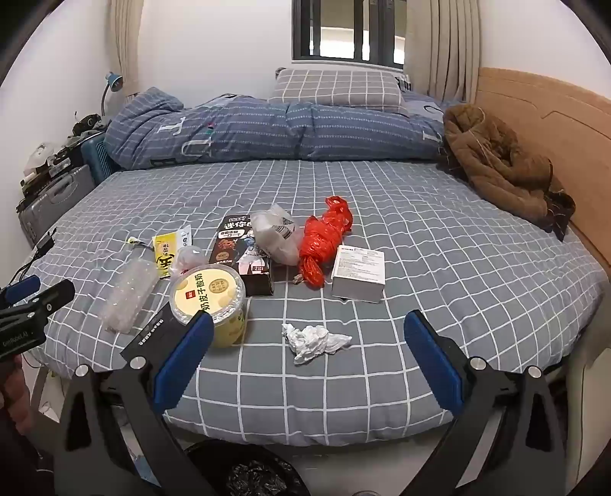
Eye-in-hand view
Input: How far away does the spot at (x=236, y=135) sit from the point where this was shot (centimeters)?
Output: 77.5 centimeters
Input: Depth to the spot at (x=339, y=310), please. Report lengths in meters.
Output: 0.301 meters
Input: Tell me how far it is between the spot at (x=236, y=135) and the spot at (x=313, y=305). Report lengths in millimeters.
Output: 740 millimeters
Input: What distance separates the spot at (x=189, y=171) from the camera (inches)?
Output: 31.7 inches
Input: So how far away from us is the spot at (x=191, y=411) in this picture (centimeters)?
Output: 19.4 centimeters
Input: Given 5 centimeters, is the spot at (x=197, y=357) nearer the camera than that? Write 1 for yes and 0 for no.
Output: 0
